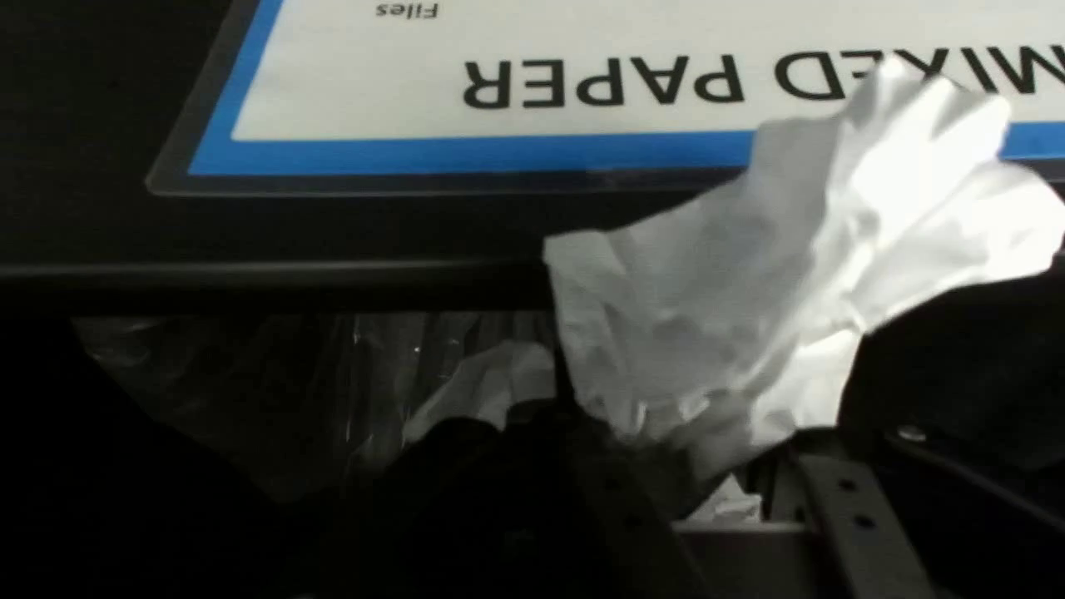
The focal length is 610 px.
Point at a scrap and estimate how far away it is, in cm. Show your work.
Pixel: (790, 274)
Edges: (575, 399), (998, 157)
Size in the image = sqrt((998 - 575)^2 + (399 - 157)^2) = 487 px
True size: about 8.2 cm
Depth = focal length * true size / size in the image = 610 * 8.2 / 487 = 10.3 cm
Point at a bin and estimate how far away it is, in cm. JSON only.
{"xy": [291, 269], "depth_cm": 13.5}
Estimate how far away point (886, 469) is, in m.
0.114
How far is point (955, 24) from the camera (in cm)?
16.7
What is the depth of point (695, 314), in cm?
10.7
